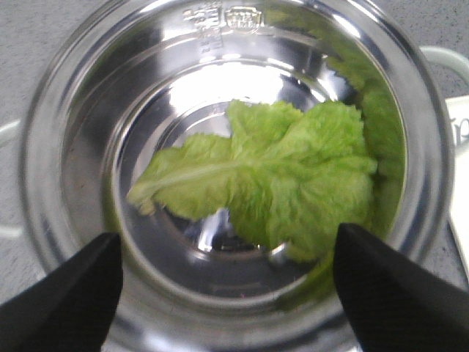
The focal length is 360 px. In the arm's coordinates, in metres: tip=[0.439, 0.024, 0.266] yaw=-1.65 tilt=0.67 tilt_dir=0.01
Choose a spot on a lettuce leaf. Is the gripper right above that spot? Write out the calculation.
Lettuce leaf: pixel (292, 171)
Where the gripper would land: (235, 260)
Error right in the picture ≈ 0.039 m
Error up in the picture ≈ 0.057 m
Picture right, in the arm's axes = (cos(yaw), sin(yaw)) = (cos(-1.65), sin(-1.65)) = (-0.079, -0.997)
Picture up, in the arm's axes = (-sin(yaw), cos(yaw)) = (0.997, -0.079)
Move = error right × picture right + error up × picture up = 0.039 × (-0.079, -0.997) + 0.057 × (0.997, -0.079) = (0.054, -0.043) m
New position = tip + move = (0.439, 0.024) + (0.054, -0.043) = (0.493, -0.019) m
Length of the move = √(0.054² + (-0.043)²) = 0.069 m
Lined up (within 0.02 m)? 0.069 ≥ 0.02, so no
